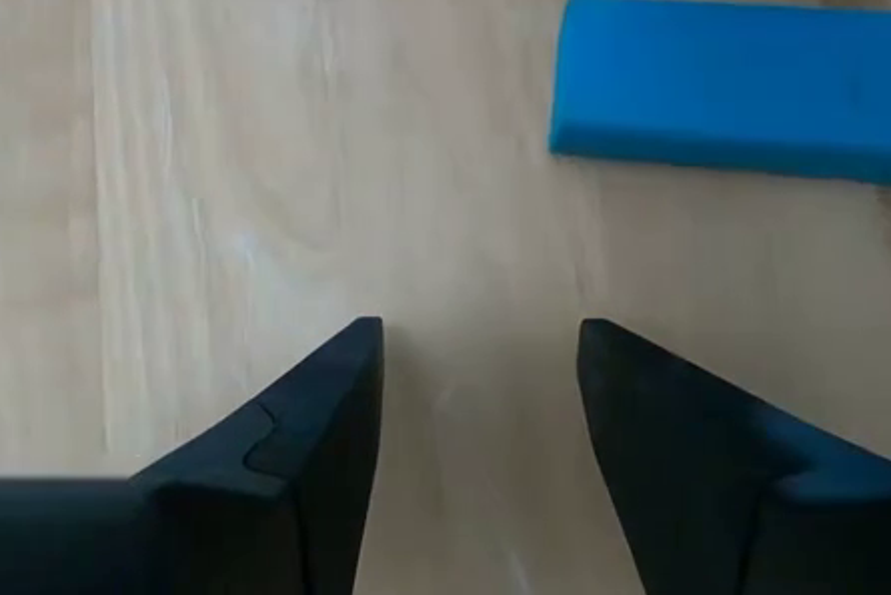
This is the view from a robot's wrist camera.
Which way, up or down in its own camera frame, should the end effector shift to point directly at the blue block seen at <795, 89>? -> That's a move up.
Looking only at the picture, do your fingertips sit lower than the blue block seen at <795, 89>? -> Yes.
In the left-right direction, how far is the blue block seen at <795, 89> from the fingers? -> Something like 5 cm right.
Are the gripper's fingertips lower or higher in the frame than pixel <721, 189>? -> In the frame, the gripper's fingertips appear lower than pixel <721, 189>.
